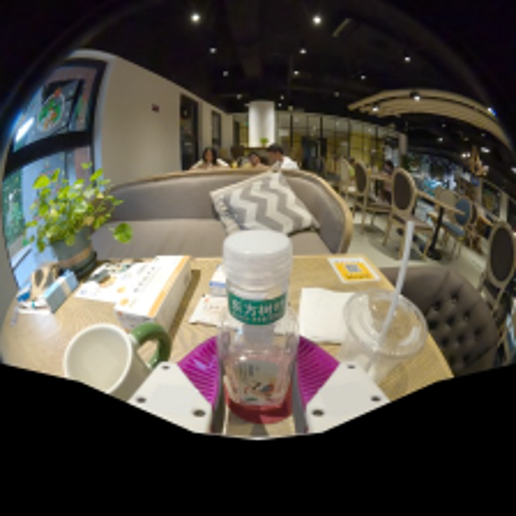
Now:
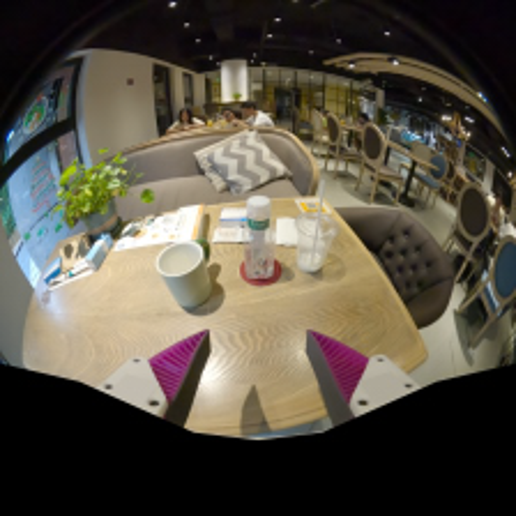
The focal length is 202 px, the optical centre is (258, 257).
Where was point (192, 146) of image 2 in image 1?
[209, 184]
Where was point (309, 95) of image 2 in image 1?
[335, 144]
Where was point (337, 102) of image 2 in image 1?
[362, 151]
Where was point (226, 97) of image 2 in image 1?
[254, 142]
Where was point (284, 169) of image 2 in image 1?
[311, 219]
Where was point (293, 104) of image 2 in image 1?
[319, 154]
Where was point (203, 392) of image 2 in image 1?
out of view
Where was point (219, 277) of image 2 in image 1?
hidden
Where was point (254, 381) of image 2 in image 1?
out of view
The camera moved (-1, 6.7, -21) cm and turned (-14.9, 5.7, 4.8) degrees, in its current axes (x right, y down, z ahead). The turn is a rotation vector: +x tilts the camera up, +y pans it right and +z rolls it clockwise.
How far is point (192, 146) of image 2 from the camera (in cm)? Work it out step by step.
Same point in image 1: (209, 184)
Lens distortion: too large to triangulate
Depth by eye: about 123.8 cm
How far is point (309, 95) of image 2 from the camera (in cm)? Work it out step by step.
Same point in image 1: (335, 144)
Lens distortion: too large to triangulate
Depth by eye: about 435.4 cm
